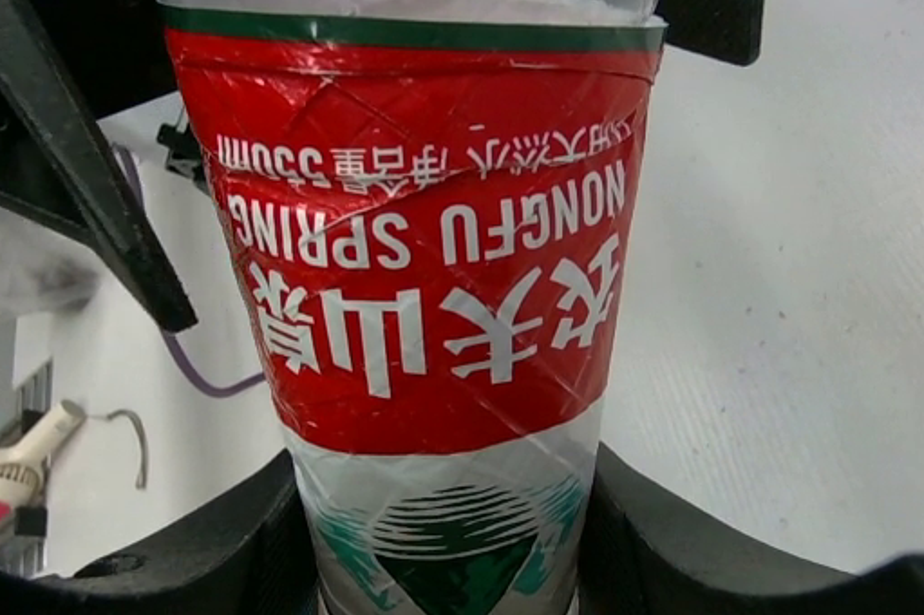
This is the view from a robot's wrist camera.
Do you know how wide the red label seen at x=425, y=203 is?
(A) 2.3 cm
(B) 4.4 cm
B
